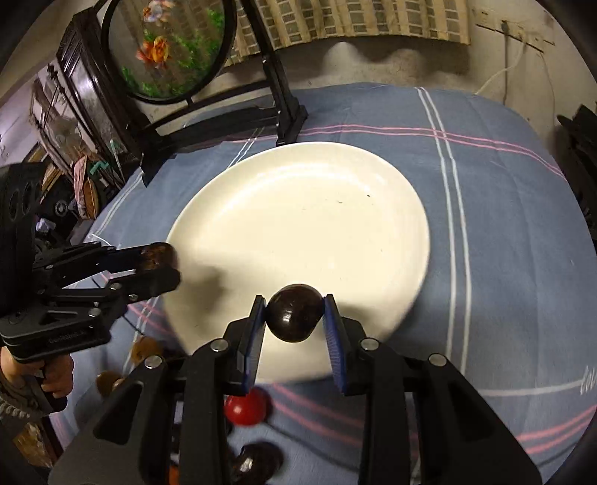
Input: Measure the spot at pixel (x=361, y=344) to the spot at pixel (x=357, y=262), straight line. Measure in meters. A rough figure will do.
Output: about 0.12 m
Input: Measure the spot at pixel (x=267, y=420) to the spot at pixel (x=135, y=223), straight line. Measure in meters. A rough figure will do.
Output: about 0.38 m
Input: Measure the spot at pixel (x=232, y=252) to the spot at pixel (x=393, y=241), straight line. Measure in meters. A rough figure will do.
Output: about 0.16 m
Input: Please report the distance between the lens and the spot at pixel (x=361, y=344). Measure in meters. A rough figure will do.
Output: about 0.08 m
